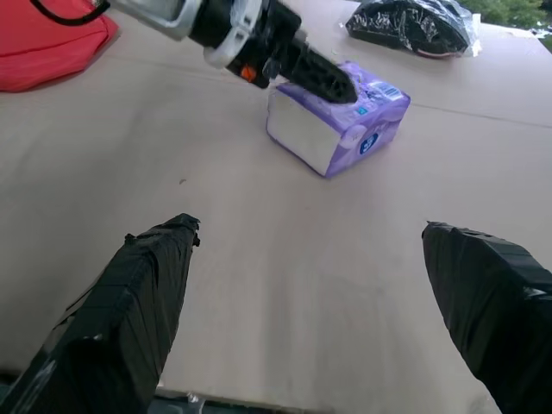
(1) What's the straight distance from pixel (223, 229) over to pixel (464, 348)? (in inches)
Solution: It's about 7.6 in.
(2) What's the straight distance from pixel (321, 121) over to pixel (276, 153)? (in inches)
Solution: It's about 2.3 in.
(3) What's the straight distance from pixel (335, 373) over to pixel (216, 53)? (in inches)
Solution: It's about 9.3 in.
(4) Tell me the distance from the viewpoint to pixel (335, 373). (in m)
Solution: I'd say 0.189 m.
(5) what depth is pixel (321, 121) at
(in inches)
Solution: Close to 11.0 in.
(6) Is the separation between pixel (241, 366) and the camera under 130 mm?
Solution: no
